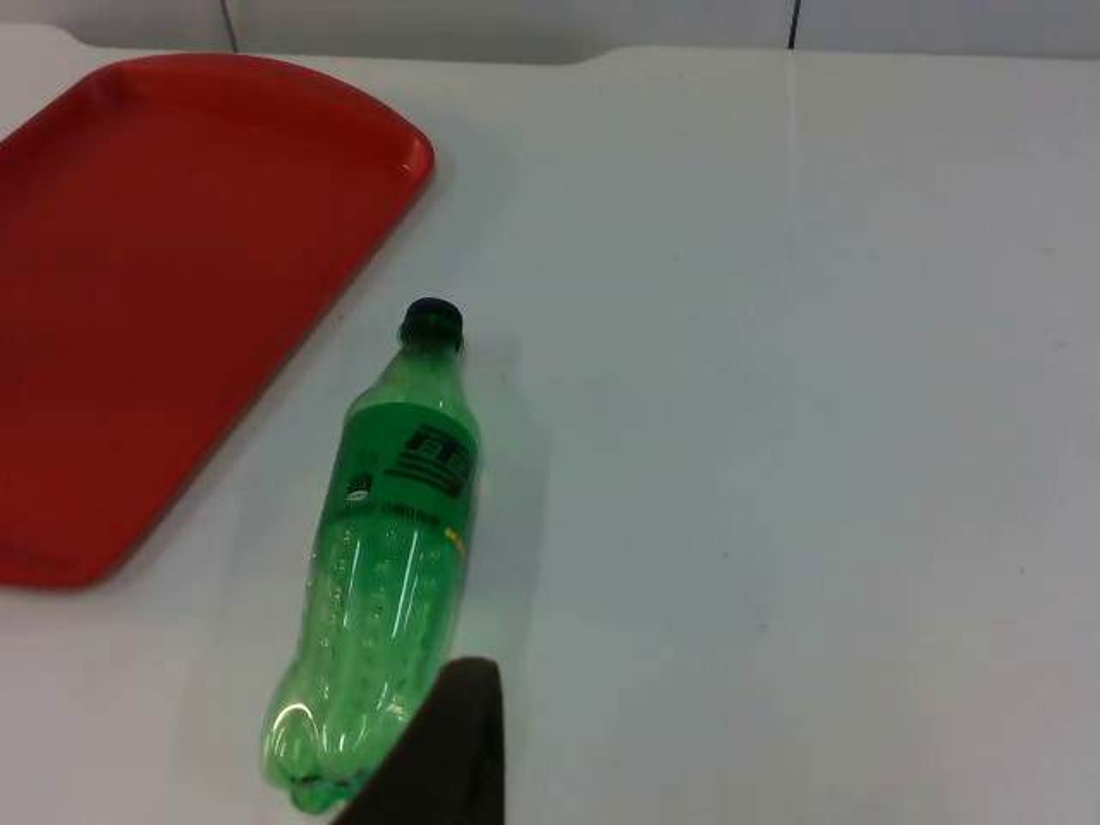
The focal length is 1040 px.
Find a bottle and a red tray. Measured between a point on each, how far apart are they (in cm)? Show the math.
Bottle: at (387, 562), depth ≈ 39.5 cm
Red tray: at (196, 198), depth ≈ 62.8 cm
Gap across the image ≈ 24.2 cm
Depth gap = 62.8 - 39.5 = 23.3 cm
Total distance = sqrt(gap across the image^2 + depth gap^2) = sqrt(24.2^2 + 23.3^2) = 33.6 cm
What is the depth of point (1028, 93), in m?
0.681
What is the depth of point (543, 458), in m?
0.498
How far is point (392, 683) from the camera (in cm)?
37.8
